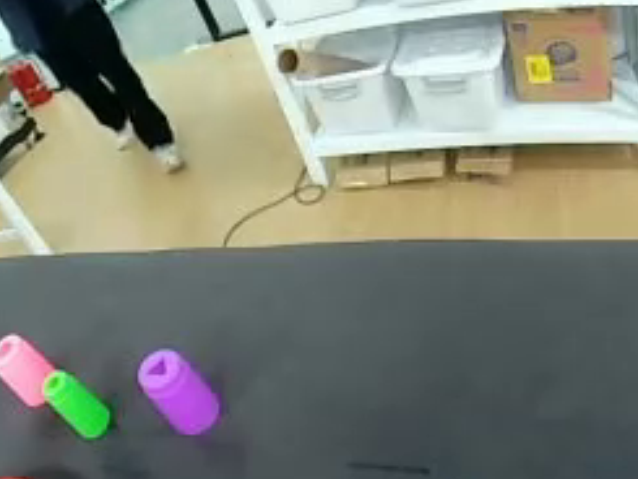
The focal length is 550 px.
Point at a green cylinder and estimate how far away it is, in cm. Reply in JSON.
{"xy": [76, 407], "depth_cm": 37.1}
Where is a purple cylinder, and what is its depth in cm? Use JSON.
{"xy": [170, 381], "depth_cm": 32.9}
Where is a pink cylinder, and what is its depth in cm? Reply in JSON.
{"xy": [14, 357], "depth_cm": 41.3}
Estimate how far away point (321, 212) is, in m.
1.684
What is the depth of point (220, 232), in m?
1.816
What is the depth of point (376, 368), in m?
0.340
